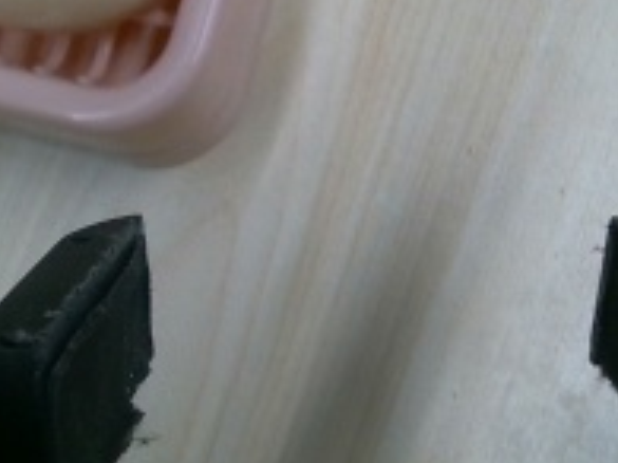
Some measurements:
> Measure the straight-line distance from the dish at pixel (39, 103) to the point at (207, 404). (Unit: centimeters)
7.0
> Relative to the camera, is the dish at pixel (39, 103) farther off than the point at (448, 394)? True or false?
false
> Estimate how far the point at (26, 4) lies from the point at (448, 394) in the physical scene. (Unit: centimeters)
11.0
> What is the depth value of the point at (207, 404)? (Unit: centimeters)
14.8
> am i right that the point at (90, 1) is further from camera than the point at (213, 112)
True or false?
false
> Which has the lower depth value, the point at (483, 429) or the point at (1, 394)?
point at (1, 394)
